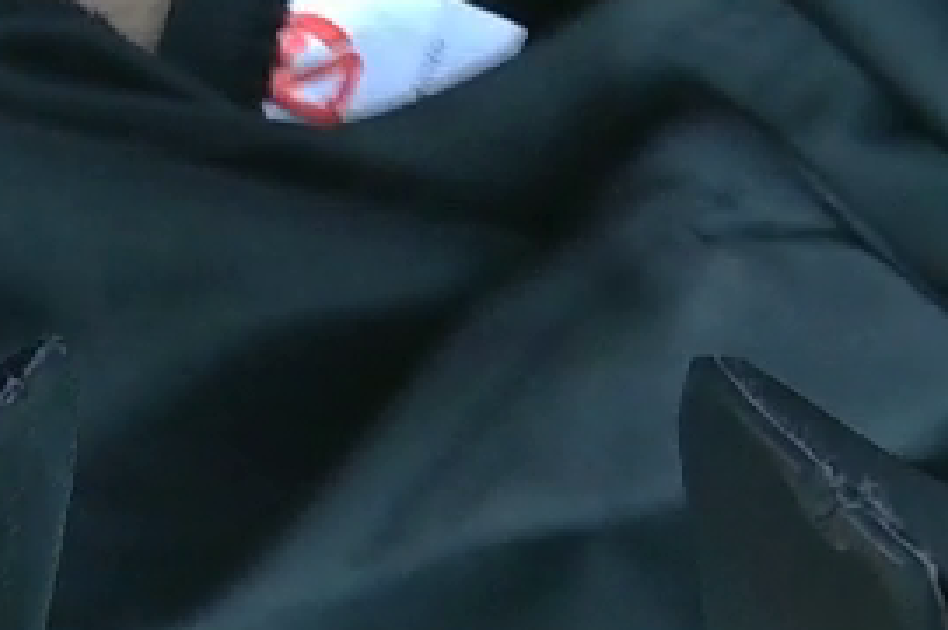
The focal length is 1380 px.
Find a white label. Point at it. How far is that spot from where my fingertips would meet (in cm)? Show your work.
Where the fingertips would meet: at (388, 382), depth: about 14.9 cm
White label: at (372, 40), depth: about 15.5 cm
Ahead = object depth - fingertip depth = 15.5 - 14.9 = 0.6 cm
Right of the fingertips: about -0.2 cm
Down from the fingertips: about -3.8 cm
Straight-line distance = sqrt(ahead^2 + right^2 + down^2) = sqrt(0.6^2 + (-0.2)^2 + (-3.8)^2) = 3.9 cm
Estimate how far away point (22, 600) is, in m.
0.13
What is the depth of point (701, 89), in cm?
15.4
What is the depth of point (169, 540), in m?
0.16
